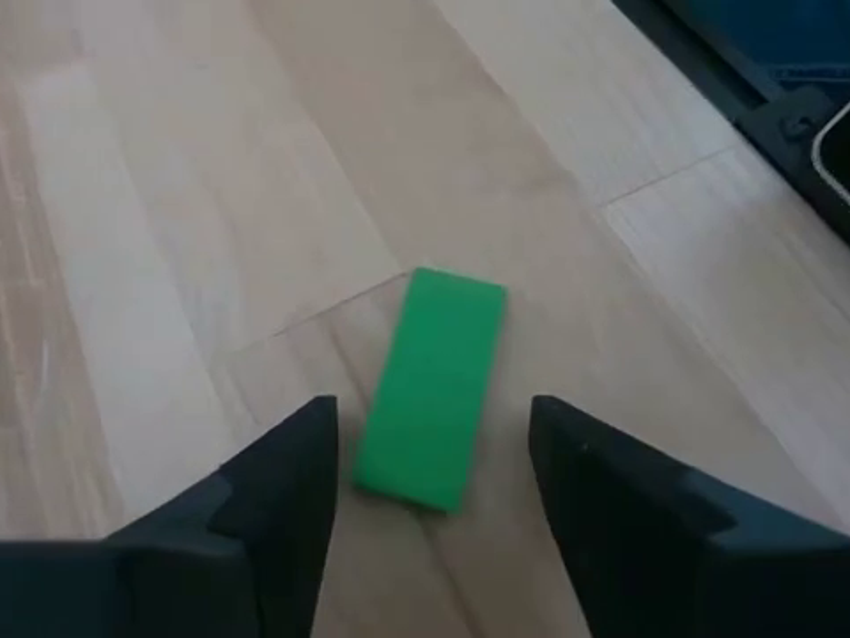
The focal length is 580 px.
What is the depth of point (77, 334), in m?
0.12
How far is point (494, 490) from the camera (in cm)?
10.5
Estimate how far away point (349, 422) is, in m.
0.11
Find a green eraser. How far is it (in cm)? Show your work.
Location: (431, 412)
Endpoints: (403, 501), (460, 276)
Size in the image = √((460 − 403)² + (501 − 276)²) = 232 px
Physical size ≈ 4.5 cm
Distance from the camera = focal length × physical size ÷ size in the image = 580 × 4.5 ÷ 232 = 11.2 cm
